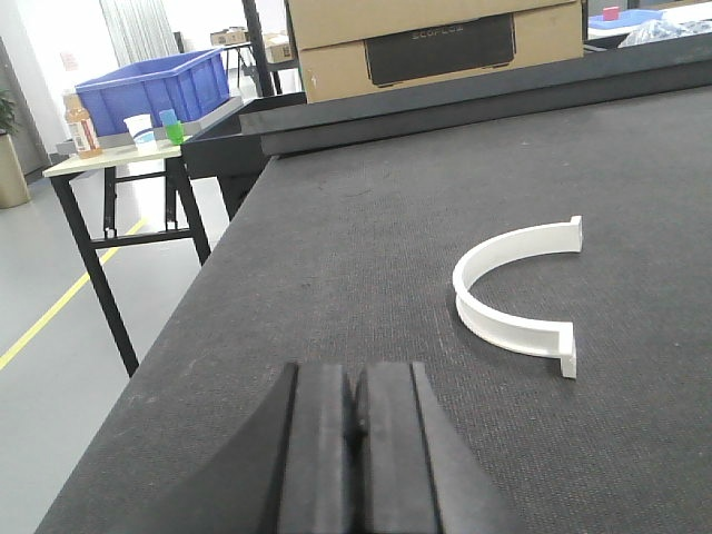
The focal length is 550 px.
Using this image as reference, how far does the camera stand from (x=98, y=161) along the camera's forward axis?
1621mm

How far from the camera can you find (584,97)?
939mm

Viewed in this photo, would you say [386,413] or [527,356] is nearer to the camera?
[386,413]

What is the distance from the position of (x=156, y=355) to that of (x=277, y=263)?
0.17 metres

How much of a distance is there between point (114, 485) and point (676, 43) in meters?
1.00

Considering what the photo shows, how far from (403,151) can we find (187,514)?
2.771ft

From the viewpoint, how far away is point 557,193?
60.3 centimetres

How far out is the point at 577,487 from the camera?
26.0 centimetres

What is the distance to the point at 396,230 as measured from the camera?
1.939 ft

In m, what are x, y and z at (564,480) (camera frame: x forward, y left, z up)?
(0.266, -0.107, -0.112)

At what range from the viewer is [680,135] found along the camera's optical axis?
705mm

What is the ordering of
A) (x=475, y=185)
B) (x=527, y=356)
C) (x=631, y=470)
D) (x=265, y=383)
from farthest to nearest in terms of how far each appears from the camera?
(x=475, y=185)
(x=265, y=383)
(x=527, y=356)
(x=631, y=470)

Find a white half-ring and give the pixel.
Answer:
(506,327)

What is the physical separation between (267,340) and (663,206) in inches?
15.47

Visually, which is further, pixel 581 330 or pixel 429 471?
pixel 581 330

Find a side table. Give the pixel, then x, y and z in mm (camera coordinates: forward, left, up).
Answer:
[111, 161], at (1585, 663, 245)

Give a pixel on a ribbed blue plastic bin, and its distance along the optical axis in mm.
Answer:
[156, 80], 1648 mm

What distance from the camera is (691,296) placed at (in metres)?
0.38

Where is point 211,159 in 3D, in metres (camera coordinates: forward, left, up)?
(1.523, 0.362, 0.242)

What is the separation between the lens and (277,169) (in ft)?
3.14
